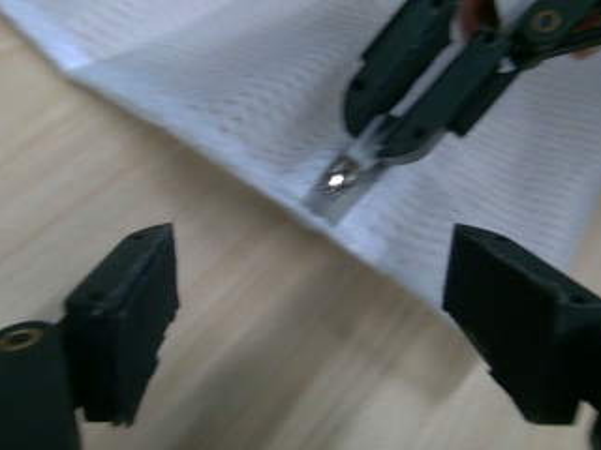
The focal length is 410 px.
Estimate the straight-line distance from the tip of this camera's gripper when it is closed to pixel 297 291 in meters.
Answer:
0.035

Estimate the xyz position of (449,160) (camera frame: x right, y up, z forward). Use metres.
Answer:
(0.067, 0.029, 0.189)

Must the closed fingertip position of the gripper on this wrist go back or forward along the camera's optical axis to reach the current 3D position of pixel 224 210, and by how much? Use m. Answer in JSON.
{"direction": "forward", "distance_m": 0.036}

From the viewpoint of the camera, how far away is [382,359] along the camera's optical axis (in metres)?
0.142

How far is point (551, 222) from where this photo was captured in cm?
19.0

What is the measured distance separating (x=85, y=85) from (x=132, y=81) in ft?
0.060

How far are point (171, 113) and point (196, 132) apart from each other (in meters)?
0.013

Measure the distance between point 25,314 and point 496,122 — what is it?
218 mm

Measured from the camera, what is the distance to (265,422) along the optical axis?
0.124 meters

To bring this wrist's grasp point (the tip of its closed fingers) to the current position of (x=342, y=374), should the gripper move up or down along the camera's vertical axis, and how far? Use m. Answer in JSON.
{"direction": "down", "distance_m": 0.042}

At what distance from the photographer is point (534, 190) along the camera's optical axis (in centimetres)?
19.6

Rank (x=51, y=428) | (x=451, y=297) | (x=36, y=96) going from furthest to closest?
(x=36, y=96), (x=451, y=297), (x=51, y=428)

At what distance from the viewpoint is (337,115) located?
0.591 ft

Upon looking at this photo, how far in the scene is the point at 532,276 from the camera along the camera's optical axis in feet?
0.239

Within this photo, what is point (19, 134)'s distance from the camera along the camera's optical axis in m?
0.141

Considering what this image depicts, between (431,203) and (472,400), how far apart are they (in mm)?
77

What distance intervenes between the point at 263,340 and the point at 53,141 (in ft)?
0.344

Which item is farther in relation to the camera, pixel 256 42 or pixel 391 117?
pixel 256 42

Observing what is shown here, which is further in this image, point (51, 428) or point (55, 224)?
point (55, 224)

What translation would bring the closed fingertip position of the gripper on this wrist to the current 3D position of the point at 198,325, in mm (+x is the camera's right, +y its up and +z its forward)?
(-36, -25, 16)

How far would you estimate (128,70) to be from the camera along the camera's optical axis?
16.3 cm

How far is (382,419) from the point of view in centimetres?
13.3

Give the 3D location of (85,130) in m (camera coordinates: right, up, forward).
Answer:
(-0.081, 0.036, 0.149)

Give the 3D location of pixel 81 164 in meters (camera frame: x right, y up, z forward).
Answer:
(-0.080, 0.022, 0.143)

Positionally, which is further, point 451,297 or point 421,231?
point 421,231

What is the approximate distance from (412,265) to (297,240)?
0.150 feet

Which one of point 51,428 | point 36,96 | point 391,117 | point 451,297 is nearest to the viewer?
point 51,428
